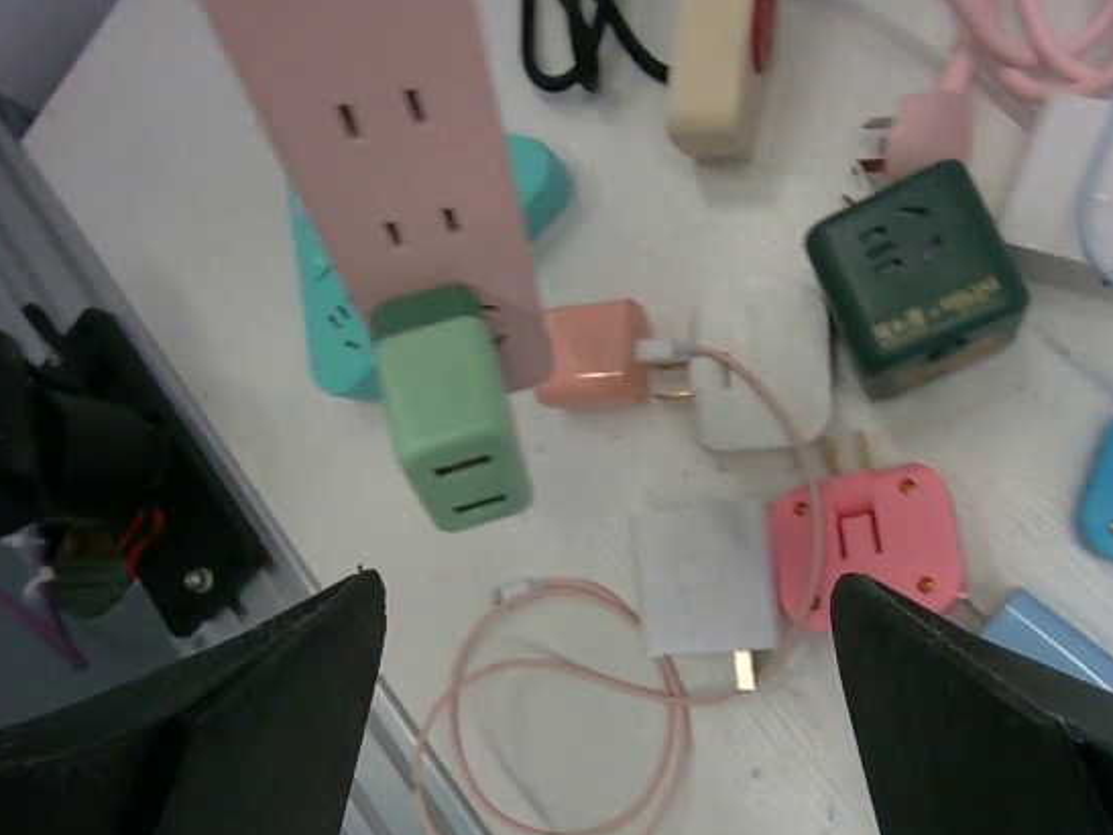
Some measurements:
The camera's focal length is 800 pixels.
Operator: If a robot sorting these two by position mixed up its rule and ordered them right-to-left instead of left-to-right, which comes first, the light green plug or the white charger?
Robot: The white charger
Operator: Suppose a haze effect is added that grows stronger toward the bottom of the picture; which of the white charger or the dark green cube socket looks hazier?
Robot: The white charger
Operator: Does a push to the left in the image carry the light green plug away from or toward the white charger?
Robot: Away from
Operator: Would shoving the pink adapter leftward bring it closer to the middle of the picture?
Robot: Yes
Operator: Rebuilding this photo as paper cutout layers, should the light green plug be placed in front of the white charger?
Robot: Yes
